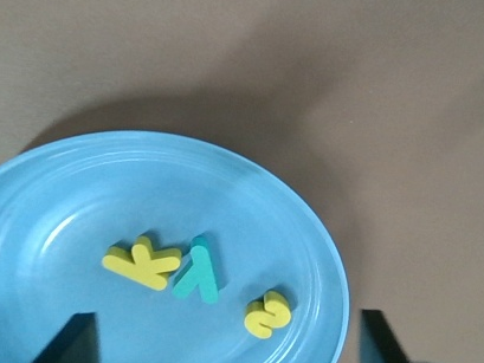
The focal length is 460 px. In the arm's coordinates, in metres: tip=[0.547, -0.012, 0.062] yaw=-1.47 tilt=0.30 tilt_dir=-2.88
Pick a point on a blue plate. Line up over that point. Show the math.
Blue plate: pixel (17, 250)
Spot straight below the gripper: (231, 227)
Gap right in the picture ~ -0.103 m
Gap up in the picture ~ -0.007 m
Picture right, in the arm's axes = (cos(yaw), sin(yaw)) = (cos(-1.47), sin(-1.47)) = (0.101, -0.995)
Picture up, in the arm's axes = (-sin(yaw), cos(yaw)) = (0.995, 0.101)
Move = gap right * picture right + gap up * picture up = -0.103 * (0.101, -0.995) + (-0.007) * (0.995, 0.101) = (-0.017, 0.102) m
Target = tip + move = (0.547, -0.012) + (-0.017, 0.102) = (0.530, 0.090) m
Length of the move = sqrt((-0.017)**2 + 0.102**2) = 0.103 m
Lined up to begin with (within 0.02 m)? 0.103 >= 0.02, so no
